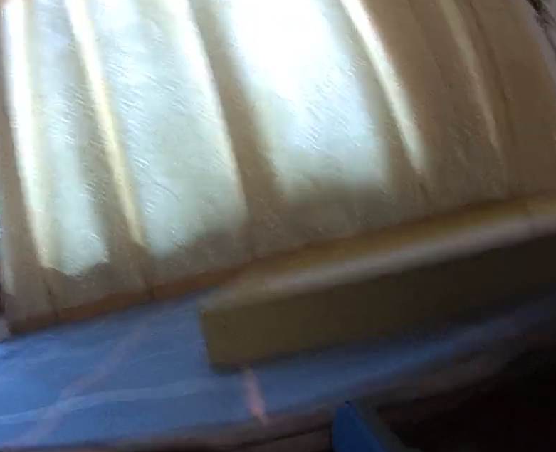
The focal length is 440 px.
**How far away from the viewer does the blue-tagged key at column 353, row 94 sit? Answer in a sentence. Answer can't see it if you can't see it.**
can't see it

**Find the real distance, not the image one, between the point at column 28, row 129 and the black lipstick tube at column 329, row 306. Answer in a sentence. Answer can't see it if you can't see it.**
can't see it

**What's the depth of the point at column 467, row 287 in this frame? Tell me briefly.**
Roughly 20.5 cm from the viewpoint.

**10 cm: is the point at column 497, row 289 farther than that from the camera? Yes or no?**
yes

